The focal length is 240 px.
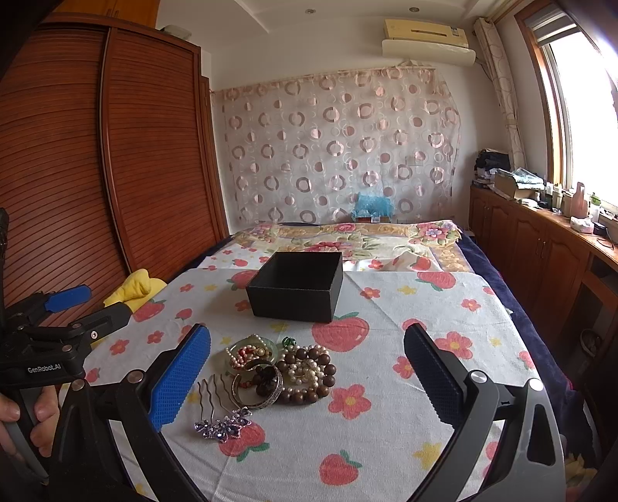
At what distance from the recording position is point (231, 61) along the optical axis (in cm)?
172.8

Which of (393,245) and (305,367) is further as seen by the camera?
(393,245)

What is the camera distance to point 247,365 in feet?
0.862

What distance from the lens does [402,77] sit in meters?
1.512

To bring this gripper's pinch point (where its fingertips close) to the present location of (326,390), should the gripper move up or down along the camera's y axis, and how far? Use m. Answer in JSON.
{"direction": "down", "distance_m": 0.098}

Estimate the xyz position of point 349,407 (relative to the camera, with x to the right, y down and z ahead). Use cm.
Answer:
(4.2, 15.0, 20.7)

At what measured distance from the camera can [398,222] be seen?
2075 millimetres

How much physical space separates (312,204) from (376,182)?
0.648 meters

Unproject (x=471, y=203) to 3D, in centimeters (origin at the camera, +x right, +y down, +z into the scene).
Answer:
(154.4, -53.9, 182.5)

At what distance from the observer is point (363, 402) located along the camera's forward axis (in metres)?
0.210

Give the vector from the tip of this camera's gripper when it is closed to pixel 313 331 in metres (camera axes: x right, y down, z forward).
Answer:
(0.007, 0.063, 0.193)

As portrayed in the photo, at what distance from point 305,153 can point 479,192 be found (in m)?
1.624

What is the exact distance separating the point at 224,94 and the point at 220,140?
52.4cm

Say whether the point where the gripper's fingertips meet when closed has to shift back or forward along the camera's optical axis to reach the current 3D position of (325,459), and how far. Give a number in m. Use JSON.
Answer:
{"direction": "forward", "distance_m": 0.027}

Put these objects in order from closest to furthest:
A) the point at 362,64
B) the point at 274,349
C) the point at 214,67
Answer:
the point at 274,349 → the point at 362,64 → the point at 214,67

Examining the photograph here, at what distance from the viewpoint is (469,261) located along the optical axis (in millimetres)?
961

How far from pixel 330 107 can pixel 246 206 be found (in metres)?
1.296

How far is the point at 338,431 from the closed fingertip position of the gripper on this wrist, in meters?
0.140

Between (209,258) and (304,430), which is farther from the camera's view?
(209,258)

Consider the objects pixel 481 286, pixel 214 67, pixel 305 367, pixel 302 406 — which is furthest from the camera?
pixel 214 67

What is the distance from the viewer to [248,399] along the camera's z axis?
225mm

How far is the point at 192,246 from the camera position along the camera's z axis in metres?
1.230

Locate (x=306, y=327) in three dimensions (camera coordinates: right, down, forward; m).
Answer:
(-0.002, 0.096, 0.333)

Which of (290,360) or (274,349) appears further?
(274,349)

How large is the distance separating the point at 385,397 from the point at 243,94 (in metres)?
2.536

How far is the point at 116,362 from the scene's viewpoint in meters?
0.263

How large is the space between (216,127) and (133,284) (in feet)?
6.896
